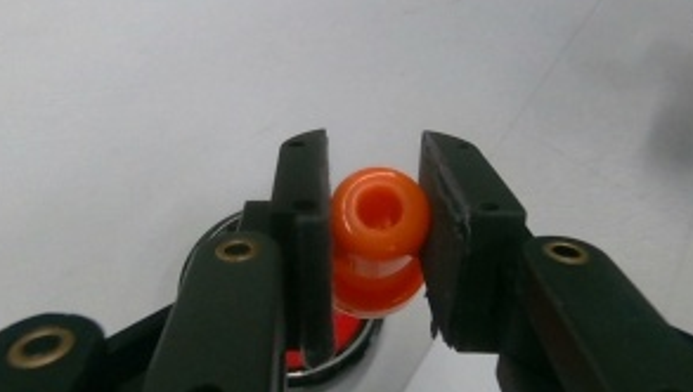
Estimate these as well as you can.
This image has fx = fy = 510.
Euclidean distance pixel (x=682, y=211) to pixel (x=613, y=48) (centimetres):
12.2
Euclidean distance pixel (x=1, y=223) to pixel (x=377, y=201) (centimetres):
14.9
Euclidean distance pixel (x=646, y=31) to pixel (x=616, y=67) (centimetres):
5.4
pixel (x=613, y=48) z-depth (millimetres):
314
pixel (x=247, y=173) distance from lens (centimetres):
20.9
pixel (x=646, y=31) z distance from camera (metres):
0.332
